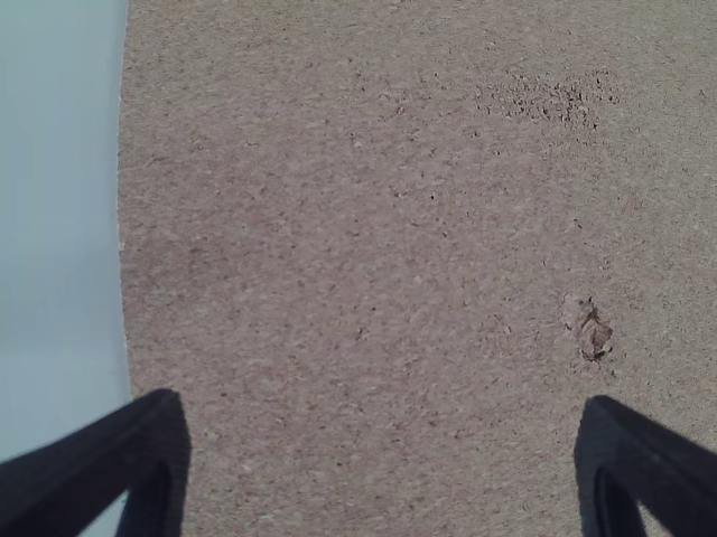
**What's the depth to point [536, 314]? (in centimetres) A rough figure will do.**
16 cm.

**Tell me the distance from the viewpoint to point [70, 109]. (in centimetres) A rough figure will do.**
15 cm.

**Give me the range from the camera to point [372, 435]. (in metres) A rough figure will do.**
0.14 m.

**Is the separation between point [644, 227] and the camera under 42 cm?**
Yes.

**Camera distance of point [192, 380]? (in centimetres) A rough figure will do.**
14 cm.

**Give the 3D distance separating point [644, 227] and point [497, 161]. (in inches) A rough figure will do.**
2 in.

